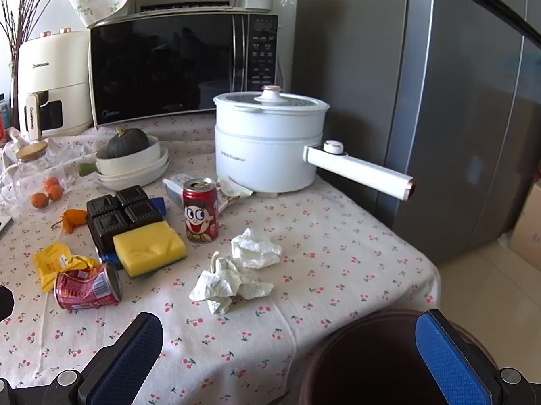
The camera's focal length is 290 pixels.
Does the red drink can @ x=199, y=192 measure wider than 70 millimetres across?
no
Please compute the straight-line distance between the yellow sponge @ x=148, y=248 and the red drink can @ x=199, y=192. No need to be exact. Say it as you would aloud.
one hundred seven millimetres
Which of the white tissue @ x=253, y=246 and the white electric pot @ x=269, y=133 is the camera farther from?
the white electric pot
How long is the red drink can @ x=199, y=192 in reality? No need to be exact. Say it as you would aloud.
ninety-eight millimetres
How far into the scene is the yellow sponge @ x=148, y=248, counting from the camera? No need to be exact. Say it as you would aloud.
three hundred forty-six millimetres
